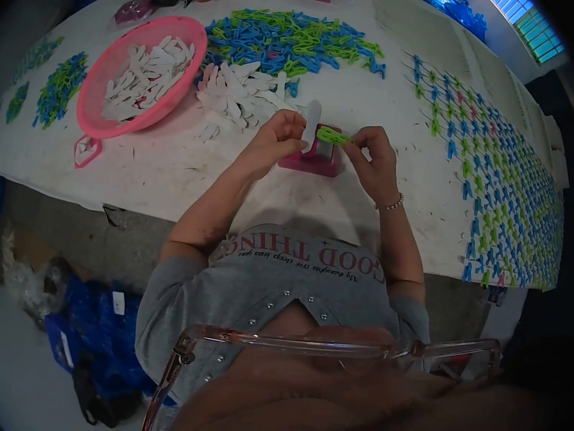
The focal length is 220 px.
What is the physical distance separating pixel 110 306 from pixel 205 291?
1207 mm

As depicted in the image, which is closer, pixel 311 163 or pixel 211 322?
pixel 211 322

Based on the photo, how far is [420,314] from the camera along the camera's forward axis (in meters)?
0.265

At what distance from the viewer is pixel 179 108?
41.6 centimetres

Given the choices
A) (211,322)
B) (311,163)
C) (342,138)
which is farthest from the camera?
(311,163)

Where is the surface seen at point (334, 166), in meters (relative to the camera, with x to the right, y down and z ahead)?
(0.092, -0.094, 0.416)

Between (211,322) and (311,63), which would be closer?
(211,322)

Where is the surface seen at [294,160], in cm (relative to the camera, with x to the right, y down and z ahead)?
(1.4, -10.3, 40.3)

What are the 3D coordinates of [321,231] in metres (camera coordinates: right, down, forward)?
(0.067, 0.031, 0.431)

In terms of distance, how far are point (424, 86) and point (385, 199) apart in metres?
0.443

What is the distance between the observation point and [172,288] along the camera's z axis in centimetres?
21.8

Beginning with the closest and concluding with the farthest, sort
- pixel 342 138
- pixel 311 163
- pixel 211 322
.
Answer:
pixel 211 322, pixel 342 138, pixel 311 163

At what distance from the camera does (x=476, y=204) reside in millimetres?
450

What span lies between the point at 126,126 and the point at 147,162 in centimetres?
10.9

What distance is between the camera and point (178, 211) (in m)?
0.415

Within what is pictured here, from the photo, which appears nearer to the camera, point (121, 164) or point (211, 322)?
point (211, 322)

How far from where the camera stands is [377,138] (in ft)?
0.881

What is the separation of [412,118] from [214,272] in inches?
21.88

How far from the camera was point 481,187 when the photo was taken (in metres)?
0.449

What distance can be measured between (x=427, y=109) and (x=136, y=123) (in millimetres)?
691

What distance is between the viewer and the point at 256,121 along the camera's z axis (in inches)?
16.52

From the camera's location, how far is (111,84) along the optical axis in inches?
14.41

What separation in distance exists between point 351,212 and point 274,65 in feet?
1.202
